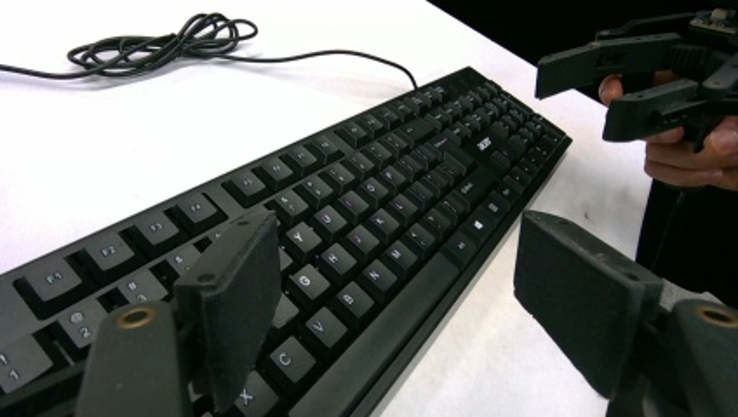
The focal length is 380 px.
Tell me if the spot at (110, 150) is nearer to the camera than 46 cm. Yep.
Depth-wise, which is further back, the spot at (244, 197) or the spot at (312, 98)? Reply in plain English. the spot at (312, 98)
camera to the spot at (298, 273) distance pls
Reply in plain English. The camera is 16.8 cm from the spot at (298, 273).
Which one is closer to the lens, the spot at (409, 322) or the spot at (127, 127), in this image? Reply in plain English. The spot at (409, 322) is nearer.
How far would I have to move to get from the spot at (312, 98) to the spot at (260, 92) in a straight line? Reply in plain English. My estimate is 4.0 cm.
Depth reading at the spot at (260, 92)? Reply in plain English. Its depth is about 28.2 cm.
Please determine how far apart the spot at (127, 127) and the spot at (244, 197) are. Reply in plain English. Looks like 9.7 cm.
Estimate, in the real 3D scene, the distance from the spot at (298, 273) to the spot at (409, 322). Reply in plain English. About 5.5 cm apart.
